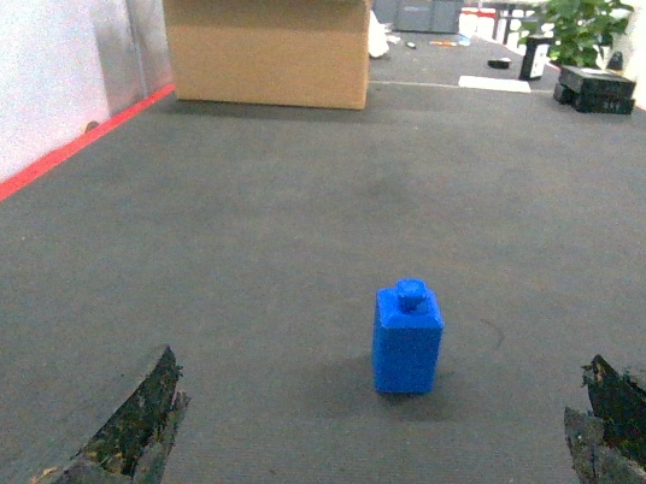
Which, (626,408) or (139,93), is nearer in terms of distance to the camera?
(626,408)

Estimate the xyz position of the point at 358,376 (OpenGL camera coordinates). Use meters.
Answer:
(0.029, -0.112, -0.398)

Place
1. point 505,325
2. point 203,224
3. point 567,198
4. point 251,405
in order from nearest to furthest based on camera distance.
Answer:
point 251,405, point 505,325, point 203,224, point 567,198

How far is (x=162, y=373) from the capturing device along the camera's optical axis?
9.4 centimetres

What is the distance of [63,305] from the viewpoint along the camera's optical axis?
484 millimetres

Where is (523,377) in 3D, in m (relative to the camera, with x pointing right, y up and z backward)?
(0.168, -0.114, -0.397)

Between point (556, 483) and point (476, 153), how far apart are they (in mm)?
706

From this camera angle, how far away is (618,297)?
501mm

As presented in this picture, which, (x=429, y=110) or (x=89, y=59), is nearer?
(x=89, y=59)

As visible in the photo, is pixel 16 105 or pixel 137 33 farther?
pixel 137 33

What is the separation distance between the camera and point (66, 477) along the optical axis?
0.065m

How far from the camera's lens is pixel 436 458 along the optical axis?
33.1cm

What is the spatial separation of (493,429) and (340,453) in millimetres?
116

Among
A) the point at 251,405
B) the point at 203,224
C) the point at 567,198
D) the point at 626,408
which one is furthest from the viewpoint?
the point at 567,198

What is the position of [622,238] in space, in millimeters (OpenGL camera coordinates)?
(396, 4, -625)

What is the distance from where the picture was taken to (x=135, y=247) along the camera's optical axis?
0.586 metres

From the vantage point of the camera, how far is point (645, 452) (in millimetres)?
77

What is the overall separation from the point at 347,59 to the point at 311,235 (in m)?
0.650

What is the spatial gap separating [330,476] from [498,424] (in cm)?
13.3

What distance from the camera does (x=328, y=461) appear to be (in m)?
0.329

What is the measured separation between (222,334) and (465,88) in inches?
49.56

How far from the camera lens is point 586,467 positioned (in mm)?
92

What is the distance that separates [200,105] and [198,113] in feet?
0.255
